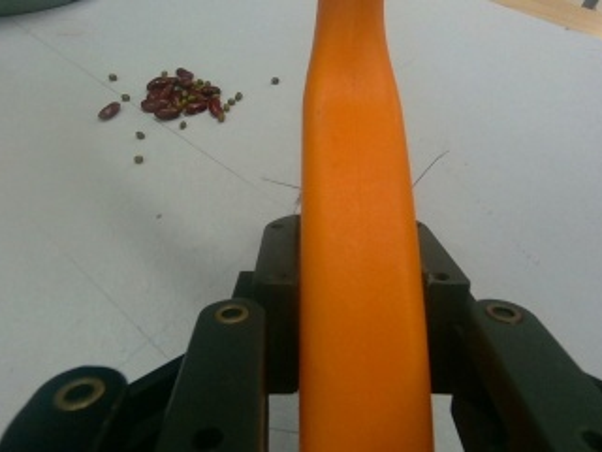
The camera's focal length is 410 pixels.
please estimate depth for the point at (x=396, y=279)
76 mm
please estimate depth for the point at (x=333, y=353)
71 mm
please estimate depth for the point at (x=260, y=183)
231 mm
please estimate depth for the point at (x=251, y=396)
54 mm
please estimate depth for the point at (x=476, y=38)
325 mm
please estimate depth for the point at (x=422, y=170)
239 mm
